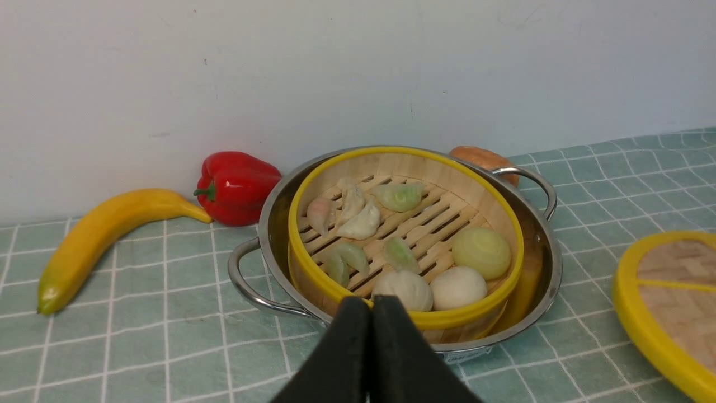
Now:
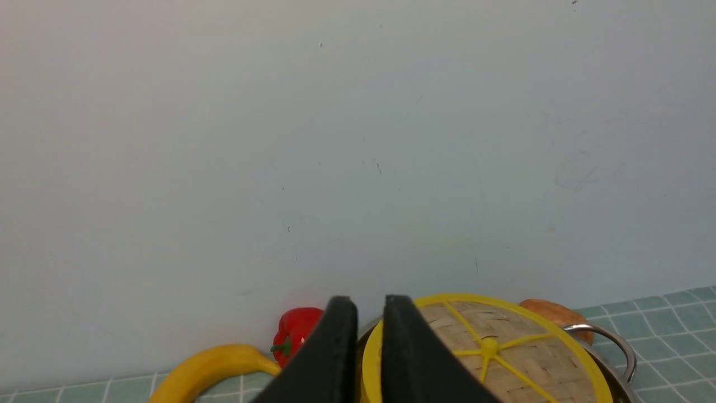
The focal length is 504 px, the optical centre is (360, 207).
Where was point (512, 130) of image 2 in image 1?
out of view
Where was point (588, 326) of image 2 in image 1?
[515, 169]
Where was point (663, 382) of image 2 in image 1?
[578, 222]
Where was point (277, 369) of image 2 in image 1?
[204, 215]
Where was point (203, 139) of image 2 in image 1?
out of view
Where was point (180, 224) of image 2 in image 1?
[73, 50]
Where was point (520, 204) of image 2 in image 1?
[460, 43]
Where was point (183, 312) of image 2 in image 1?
[91, 153]
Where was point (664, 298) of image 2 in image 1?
[589, 147]
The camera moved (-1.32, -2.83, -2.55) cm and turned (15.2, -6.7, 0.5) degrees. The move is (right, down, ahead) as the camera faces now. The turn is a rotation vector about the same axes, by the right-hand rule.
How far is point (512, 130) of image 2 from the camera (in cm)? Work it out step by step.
In image 1: out of view, so can't triangulate
Depth by eye ≈ 56.0 cm
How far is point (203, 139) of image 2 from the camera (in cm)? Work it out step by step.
In image 1: out of view, so can't triangulate
Depth by eye ≈ 48.5 cm
